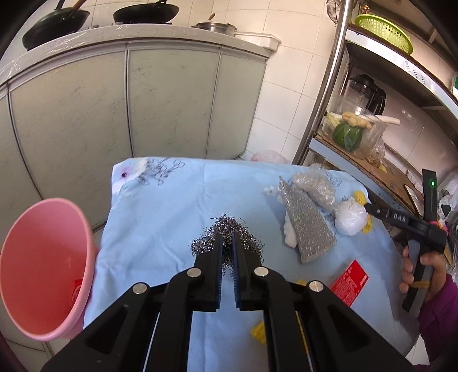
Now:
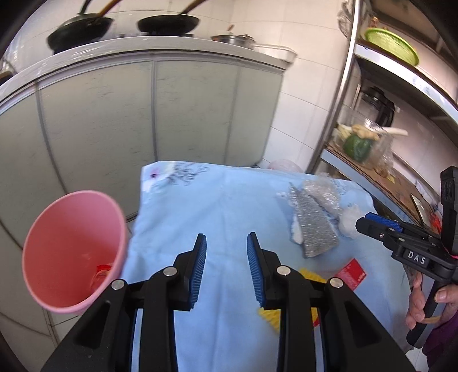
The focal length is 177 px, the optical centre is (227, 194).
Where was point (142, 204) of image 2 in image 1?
[110, 210]
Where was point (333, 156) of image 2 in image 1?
[322, 146]
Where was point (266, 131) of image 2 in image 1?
[249, 121]
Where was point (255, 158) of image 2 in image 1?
[238, 150]
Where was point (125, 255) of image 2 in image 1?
[93, 274]
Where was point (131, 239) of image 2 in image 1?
[98, 254]
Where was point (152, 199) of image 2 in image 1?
[120, 204]
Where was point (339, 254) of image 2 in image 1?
[338, 255]
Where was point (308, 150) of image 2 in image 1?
[293, 139]
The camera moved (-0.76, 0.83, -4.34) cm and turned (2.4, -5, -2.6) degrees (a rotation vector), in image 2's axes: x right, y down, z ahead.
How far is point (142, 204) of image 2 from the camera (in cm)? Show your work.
In image 1: (110, 210)
Lens distortion: too large to triangulate
Estimated depth ≈ 26.5 cm
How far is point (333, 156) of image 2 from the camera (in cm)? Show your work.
In image 1: (322, 146)
Lens distortion: too large to triangulate
Estimated depth ≈ 49.5 cm
